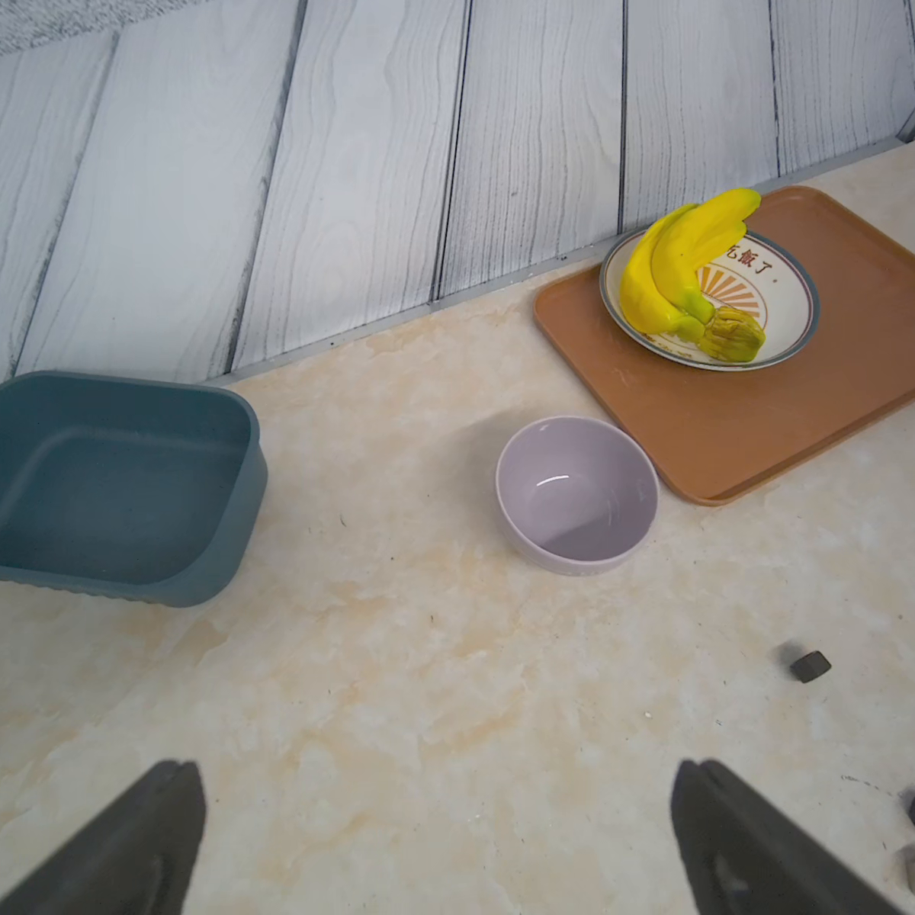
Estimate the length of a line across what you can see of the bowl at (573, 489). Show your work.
True size ~ 11.1 cm
Edges: (496, 495), (658, 495)
Size in pixels = 658 - 496 = 162 px
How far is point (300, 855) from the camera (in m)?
0.31
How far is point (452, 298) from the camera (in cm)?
53.8
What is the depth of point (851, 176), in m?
0.62
